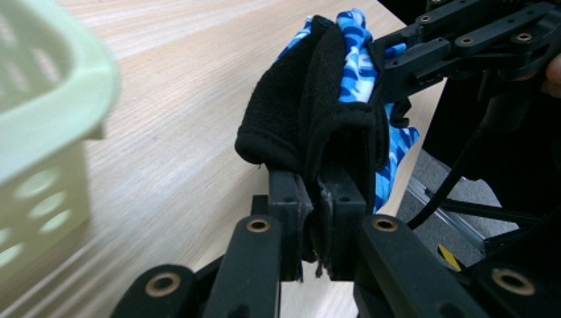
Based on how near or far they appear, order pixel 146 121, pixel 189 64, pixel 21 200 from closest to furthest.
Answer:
pixel 21 200 → pixel 146 121 → pixel 189 64

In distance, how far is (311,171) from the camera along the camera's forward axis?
0.088 meters

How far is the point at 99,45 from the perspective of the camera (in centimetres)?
6.2

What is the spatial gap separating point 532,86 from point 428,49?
0.328ft

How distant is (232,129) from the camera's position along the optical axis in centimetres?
17.4

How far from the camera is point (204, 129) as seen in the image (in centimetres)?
16.6

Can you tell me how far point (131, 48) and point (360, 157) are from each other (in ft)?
0.513

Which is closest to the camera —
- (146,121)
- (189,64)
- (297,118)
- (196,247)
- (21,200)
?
(21,200)

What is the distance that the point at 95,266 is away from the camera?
11.0cm

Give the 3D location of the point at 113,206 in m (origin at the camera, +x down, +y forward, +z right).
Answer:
(0.020, 0.124, -0.073)

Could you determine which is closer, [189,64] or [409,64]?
[409,64]

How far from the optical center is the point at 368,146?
0.290ft

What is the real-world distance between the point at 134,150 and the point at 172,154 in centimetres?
1.8

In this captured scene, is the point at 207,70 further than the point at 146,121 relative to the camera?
Yes

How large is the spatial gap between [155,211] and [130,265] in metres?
0.025

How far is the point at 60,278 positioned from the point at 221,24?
0.638 ft

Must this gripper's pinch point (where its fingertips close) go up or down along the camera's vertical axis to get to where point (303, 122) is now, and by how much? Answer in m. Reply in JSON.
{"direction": "up", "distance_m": 0.020}

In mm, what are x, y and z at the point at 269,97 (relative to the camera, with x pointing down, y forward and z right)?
(-22, 100, -4)

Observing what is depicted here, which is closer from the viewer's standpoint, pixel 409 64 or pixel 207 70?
pixel 409 64

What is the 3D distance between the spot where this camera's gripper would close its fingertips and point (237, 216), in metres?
0.051

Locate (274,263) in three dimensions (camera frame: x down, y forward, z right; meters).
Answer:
(0.020, 0.055, -0.001)

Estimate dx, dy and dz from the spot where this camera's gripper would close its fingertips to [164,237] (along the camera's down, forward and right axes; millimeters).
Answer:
(27, 13, -61)

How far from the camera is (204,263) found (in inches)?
5.06

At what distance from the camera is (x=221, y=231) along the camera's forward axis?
0.457 ft

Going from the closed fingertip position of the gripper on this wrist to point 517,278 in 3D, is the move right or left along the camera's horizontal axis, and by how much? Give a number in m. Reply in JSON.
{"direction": "right", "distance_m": 0.034}

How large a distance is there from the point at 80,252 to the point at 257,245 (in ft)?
0.296

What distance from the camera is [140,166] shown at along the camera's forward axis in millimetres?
139
